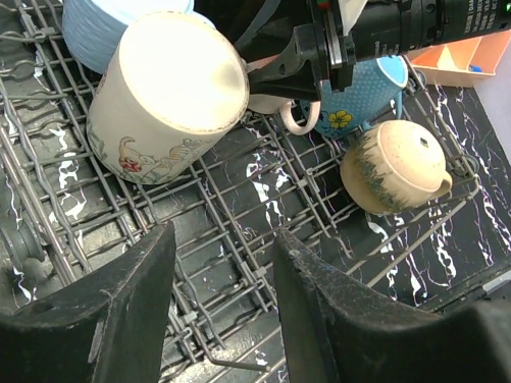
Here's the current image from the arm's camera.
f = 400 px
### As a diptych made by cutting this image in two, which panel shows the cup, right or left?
left

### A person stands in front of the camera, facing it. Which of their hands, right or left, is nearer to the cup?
right

